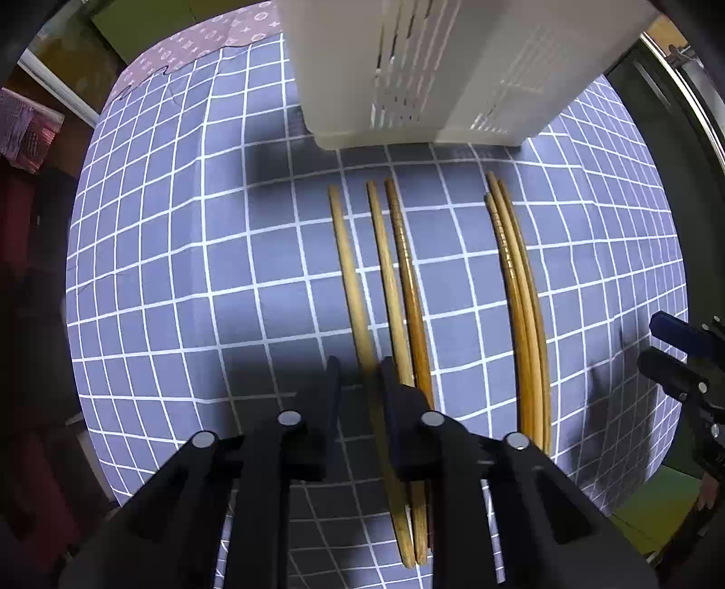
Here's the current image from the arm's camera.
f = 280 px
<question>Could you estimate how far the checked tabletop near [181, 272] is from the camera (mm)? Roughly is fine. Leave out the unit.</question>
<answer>131</answer>
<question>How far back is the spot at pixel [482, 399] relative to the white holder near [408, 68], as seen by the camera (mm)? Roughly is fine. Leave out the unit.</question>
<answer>54</answer>
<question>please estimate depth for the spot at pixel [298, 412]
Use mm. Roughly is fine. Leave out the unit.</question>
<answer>85</answer>
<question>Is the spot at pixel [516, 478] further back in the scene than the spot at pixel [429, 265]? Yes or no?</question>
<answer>no</answer>
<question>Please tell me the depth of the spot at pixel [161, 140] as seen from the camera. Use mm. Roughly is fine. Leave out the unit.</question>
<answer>136</answer>
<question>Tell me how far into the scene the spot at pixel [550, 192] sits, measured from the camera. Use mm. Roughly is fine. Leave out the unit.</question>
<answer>139</answer>
